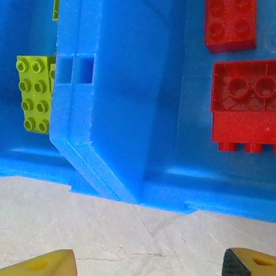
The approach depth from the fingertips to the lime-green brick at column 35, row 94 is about 6.5 inches.
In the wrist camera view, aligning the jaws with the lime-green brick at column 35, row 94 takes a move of 3.6 inches to the left and 0.5 inches up.
